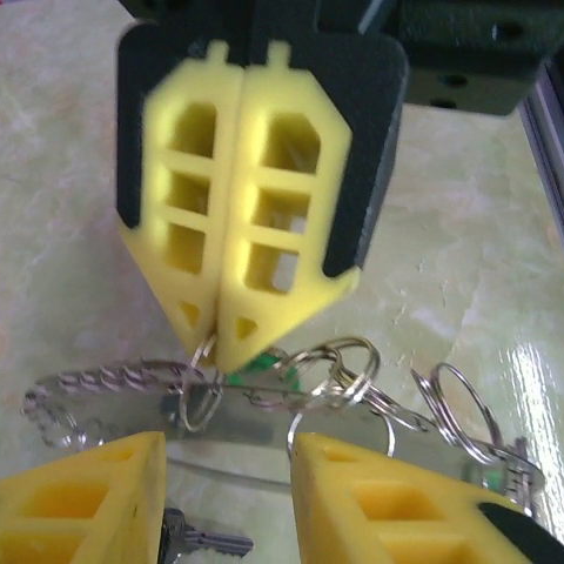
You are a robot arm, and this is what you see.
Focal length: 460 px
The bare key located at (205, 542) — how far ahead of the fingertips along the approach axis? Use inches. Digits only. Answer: 2.2
